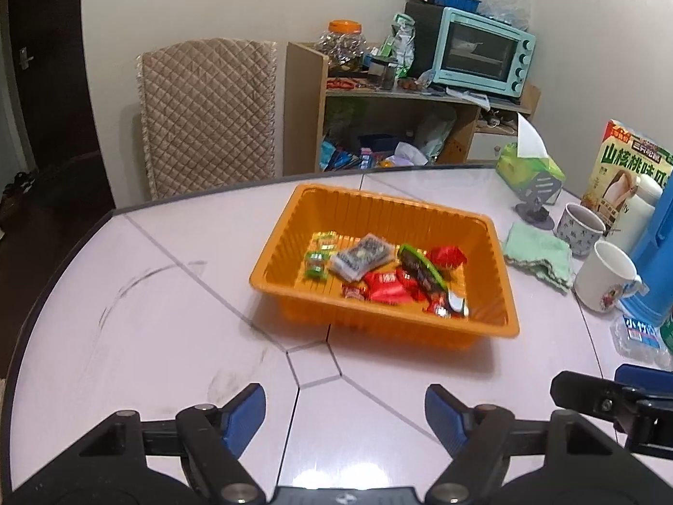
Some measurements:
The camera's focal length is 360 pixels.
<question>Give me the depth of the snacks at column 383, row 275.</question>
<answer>Roughly 422 mm from the viewpoint.</answer>
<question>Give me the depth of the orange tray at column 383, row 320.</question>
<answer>Roughly 366 mm from the viewpoint.</answer>
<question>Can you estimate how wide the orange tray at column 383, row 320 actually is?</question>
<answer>My estimate is 277 mm.</answer>
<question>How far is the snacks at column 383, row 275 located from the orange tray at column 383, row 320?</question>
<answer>I get 76 mm.</answer>
